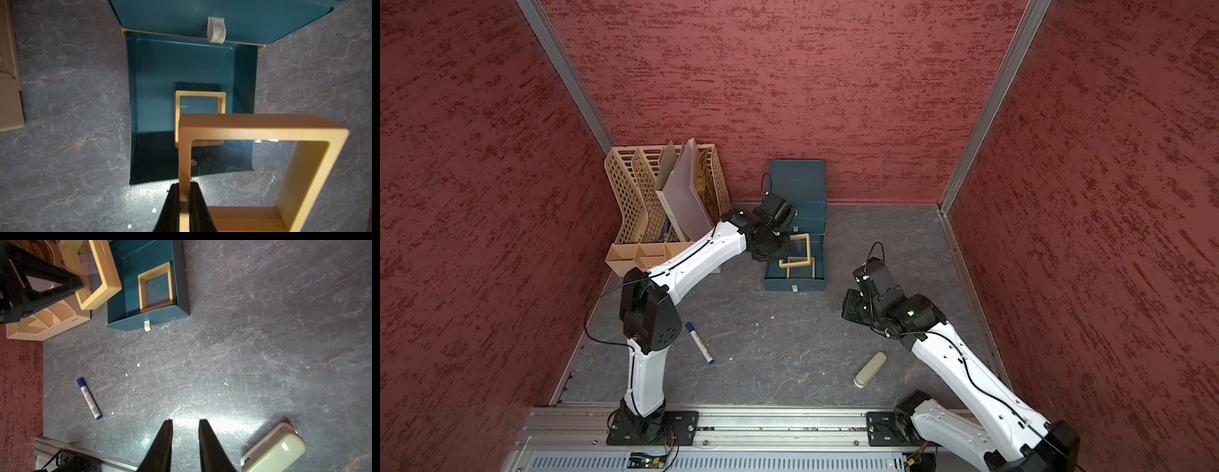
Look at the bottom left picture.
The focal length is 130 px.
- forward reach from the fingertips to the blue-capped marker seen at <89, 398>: 23.2 centimeters
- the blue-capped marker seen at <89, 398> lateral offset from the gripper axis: 28.9 centimeters left
